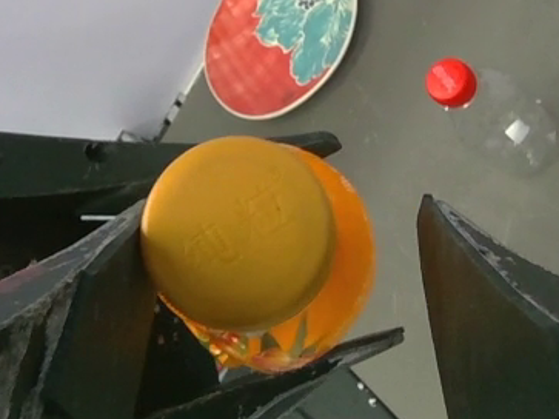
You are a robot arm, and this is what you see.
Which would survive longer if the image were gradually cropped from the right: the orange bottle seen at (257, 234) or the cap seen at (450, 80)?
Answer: The orange bottle.
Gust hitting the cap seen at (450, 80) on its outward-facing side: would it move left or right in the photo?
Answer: Left.
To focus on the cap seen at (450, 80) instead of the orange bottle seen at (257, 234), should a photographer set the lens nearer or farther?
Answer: Farther.
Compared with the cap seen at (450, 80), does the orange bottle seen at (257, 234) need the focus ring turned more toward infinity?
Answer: No.
